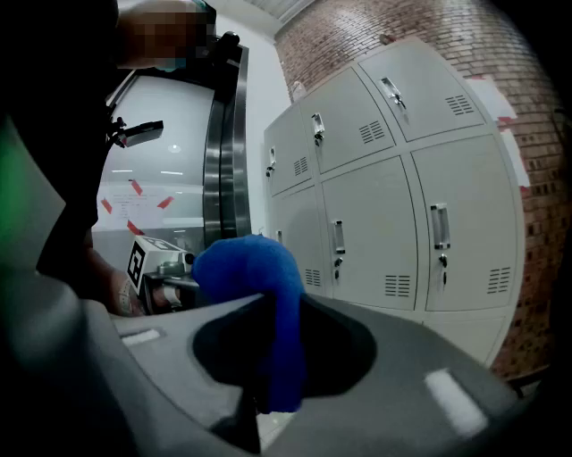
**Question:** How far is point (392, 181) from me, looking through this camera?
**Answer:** Along the camera's viewing axis, point (392, 181) is 11.7 in out.

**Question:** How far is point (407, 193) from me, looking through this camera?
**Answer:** Along the camera's viewing axis, point (407, 193) is 10.7 in out.

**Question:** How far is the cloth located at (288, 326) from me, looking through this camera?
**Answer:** Along the camera's viewing axis, the cloth located at (288, 326) is 3.5 in out.

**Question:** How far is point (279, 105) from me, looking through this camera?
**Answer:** Along the camera's viewing axis, point (279, 105) is 31.4 in out.

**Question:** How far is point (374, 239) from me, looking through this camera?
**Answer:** Along the camera's viewing axis, point (374, 239) is 13.6 in out.

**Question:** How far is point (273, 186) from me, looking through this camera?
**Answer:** Along the camera's viewing axis, point (273, 186) is 25.4 in out.

